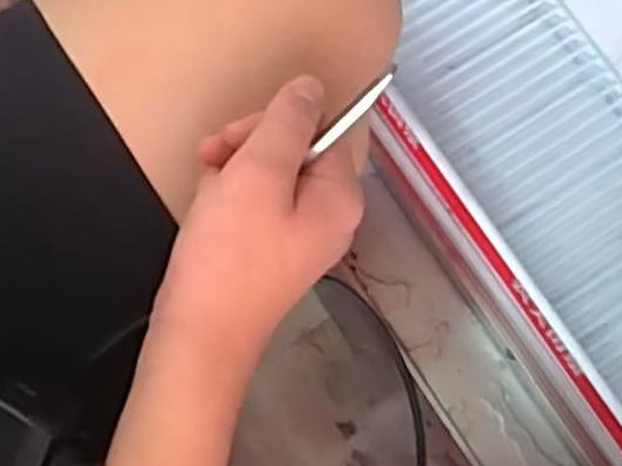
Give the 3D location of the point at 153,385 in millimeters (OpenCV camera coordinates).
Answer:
(-61, 60, 318)

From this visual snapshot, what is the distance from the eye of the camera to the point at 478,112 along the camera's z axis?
0.52m

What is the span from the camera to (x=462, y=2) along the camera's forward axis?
21.27 inches

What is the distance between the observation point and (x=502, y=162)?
0.51m

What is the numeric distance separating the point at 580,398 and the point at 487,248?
10.9 cm

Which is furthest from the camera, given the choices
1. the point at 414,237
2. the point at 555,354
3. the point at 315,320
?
the point at 315,320

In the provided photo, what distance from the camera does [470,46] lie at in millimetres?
533

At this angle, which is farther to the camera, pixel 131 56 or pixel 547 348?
pixel 547 348

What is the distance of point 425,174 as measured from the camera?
50.6 cm

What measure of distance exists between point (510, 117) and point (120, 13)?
0.829 feet

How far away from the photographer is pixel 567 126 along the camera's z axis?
1.680 feet

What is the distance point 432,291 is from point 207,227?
0.893 ft

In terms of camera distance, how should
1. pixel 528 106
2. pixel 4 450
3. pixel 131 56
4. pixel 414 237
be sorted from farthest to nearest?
pixel 414 237 → pixel 528 106 → pixel 131 56 → pixel 4 450

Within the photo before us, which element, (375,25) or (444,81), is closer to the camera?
(375,25)

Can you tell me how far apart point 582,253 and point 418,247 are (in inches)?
5.04

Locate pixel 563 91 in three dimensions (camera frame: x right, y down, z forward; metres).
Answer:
(0.167, -0.093, 0.518)

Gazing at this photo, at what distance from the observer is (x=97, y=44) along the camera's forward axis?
1.270 ft

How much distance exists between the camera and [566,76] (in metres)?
0.52

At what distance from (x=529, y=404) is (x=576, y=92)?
21.2 cm

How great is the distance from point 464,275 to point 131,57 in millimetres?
256

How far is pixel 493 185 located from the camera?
1.655 feet

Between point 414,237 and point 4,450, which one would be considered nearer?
point 4,450

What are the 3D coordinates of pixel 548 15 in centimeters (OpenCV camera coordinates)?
(15.9, -14.5, 53.1)
